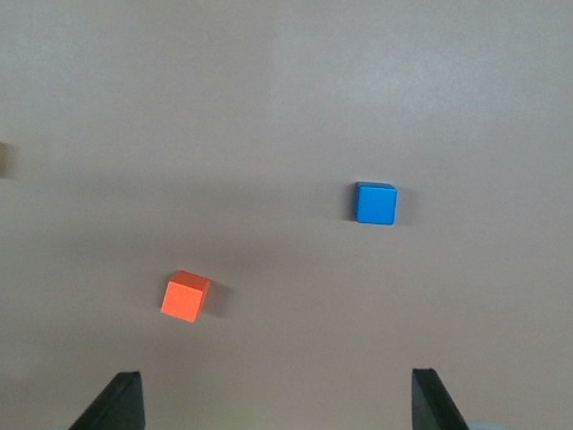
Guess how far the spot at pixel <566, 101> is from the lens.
~599 mm
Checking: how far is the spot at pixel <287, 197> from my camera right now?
~654 mm
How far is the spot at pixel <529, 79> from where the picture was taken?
~597 mm
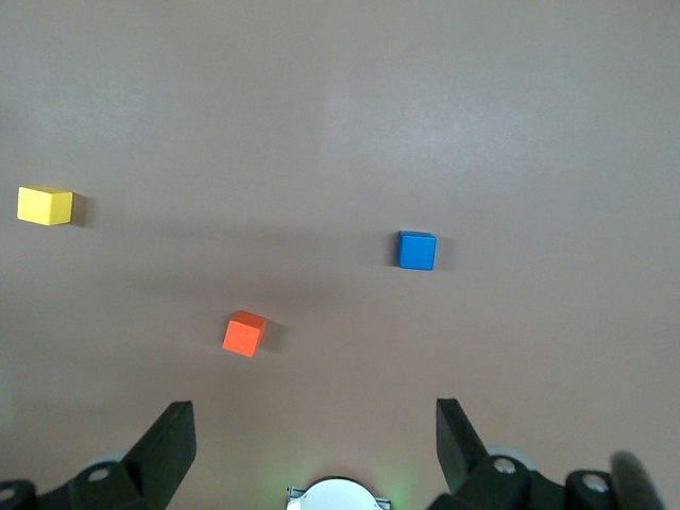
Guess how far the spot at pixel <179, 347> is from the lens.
~697 mm
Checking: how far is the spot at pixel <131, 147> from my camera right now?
~634 mm
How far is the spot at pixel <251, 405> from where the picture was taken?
~711 mm
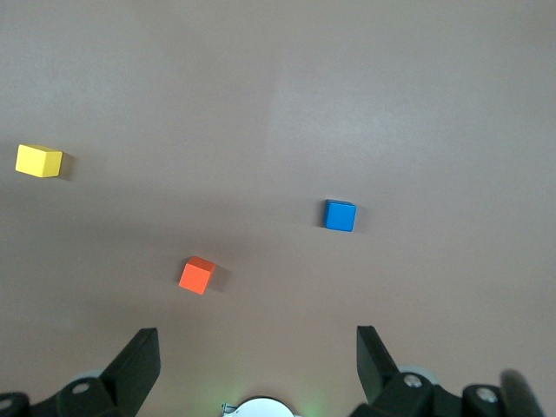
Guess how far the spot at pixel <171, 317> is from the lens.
~705 mm
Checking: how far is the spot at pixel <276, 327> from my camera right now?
~704 mm
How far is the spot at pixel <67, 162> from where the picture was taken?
~654 mm
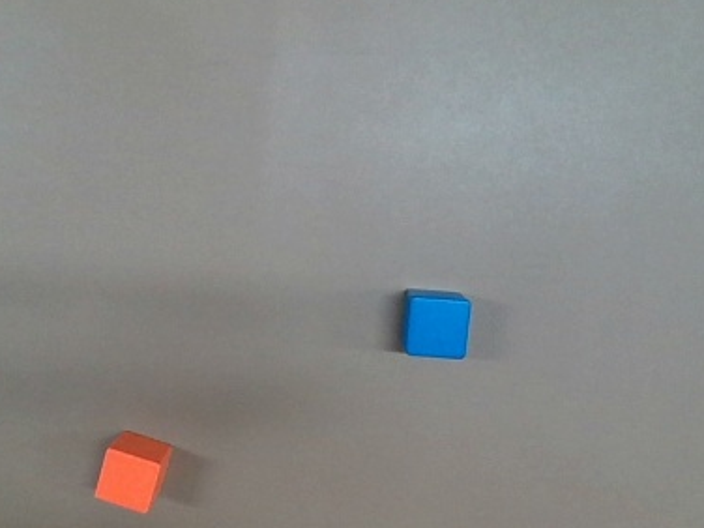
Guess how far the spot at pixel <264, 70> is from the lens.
~623 mm
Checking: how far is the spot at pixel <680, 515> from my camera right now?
~664 mm
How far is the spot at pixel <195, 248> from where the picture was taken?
~637 mm
